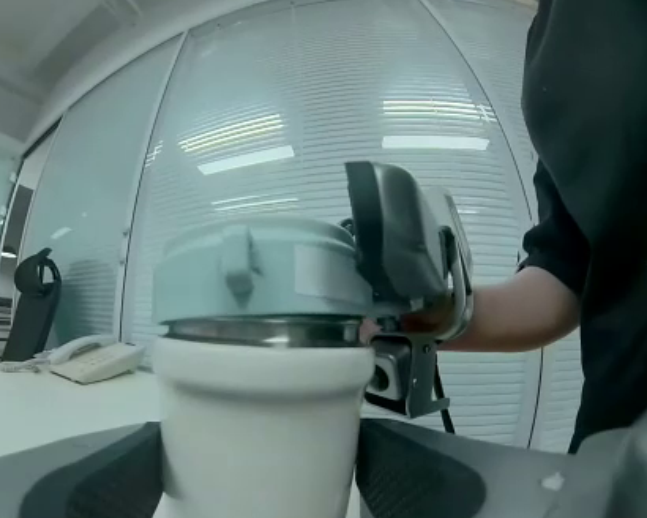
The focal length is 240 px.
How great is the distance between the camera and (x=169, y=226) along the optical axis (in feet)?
2.003

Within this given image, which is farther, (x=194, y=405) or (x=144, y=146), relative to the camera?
(x=144, y=146)

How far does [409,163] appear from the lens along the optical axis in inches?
23.76

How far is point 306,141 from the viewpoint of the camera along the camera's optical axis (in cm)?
64.6

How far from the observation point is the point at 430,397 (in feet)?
0.441

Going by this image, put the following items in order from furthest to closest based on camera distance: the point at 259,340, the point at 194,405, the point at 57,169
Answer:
the point at 57,169 > the point at 259,340 > the point at 194,405

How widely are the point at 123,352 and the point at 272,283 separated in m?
0.618

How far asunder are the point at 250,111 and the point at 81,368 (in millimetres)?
854

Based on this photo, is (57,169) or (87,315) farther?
(57,169)

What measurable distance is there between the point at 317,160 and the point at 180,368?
0.644m

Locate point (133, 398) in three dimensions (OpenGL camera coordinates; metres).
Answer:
(-0.329, -0.242, -0.283)

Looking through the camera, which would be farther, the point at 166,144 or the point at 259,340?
the point at 166,144

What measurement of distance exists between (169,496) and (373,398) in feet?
0.421

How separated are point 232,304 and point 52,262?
1.087 m

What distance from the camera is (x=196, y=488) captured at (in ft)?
0.137

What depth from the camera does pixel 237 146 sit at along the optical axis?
665mm

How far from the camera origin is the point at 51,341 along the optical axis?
549mm

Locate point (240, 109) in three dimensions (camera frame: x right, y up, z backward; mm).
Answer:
(-238, 498, -709)

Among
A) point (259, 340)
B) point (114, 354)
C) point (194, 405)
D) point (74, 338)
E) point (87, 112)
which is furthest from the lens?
point (87, 112)

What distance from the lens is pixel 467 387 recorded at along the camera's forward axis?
0.452 metres

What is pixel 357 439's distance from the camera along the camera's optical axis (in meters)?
0.065

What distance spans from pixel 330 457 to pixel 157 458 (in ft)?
0.189

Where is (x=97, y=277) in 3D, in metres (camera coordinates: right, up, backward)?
(-0.776, -0.026, -0.592)
